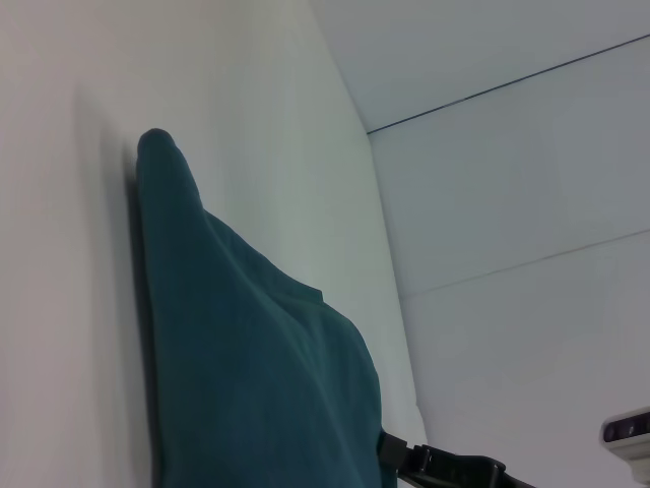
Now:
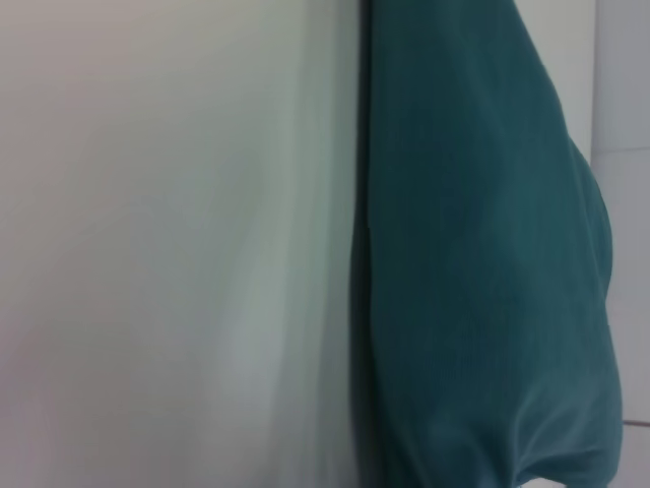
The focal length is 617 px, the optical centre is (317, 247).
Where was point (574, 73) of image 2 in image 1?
[367, 248]
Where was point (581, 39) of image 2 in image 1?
[368, 218]
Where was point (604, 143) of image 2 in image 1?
[408, 294]
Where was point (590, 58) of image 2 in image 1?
[381, 228]
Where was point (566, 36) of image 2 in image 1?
[352, 224]
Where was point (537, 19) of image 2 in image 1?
[321, 227]
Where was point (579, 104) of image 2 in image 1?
[377, 269]
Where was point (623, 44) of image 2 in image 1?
[404, 212]
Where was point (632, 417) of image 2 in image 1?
out of view
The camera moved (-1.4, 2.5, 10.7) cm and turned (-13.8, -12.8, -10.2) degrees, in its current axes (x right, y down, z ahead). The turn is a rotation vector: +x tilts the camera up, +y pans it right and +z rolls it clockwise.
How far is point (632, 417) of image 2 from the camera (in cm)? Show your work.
Match in image 1: out of view, so can't triangulate
Depth ≈ 71.4 cm
